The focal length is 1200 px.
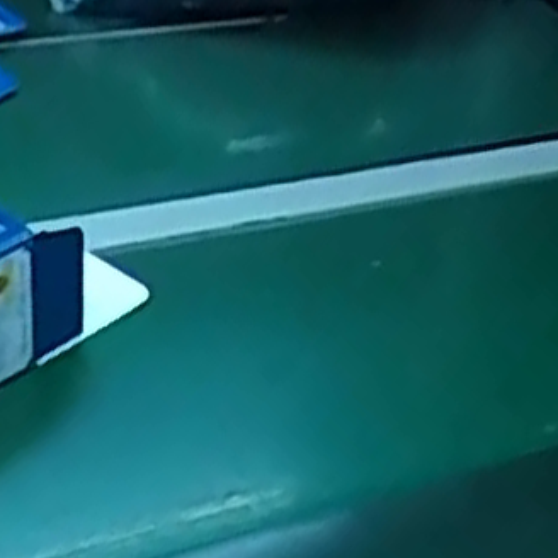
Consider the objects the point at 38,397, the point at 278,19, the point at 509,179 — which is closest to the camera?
the point at 38,397

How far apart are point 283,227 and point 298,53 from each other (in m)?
0.32

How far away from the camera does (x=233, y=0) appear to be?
3.205ft

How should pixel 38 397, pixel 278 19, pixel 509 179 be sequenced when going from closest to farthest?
pixel 38 397, pixel 509 179, pixel 278 19

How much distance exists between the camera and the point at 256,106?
103.1 cm

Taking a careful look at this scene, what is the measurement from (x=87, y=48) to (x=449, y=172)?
0.29m

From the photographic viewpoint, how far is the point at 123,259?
27.32 inches

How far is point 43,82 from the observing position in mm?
894

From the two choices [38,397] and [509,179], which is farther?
[509,179]

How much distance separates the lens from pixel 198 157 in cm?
99.8

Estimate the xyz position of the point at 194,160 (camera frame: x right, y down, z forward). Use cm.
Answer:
(-6.9, -9.7, 99.5)

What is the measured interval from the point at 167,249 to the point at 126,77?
295mm

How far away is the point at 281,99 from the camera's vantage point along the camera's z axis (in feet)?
3.40

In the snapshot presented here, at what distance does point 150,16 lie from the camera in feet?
3.19

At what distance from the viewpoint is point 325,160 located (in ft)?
3.55

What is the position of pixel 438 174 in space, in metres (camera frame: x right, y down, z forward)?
(0.111, -0.072, 0.853)

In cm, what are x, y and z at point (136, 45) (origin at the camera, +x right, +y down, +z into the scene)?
(-11.2, -18.3, 95.6)

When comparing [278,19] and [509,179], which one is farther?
[278,19]

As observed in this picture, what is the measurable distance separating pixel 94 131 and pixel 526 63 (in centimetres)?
44.7

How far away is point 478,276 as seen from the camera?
898 millimetres

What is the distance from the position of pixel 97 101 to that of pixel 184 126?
9.0cm

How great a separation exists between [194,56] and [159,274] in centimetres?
34.3
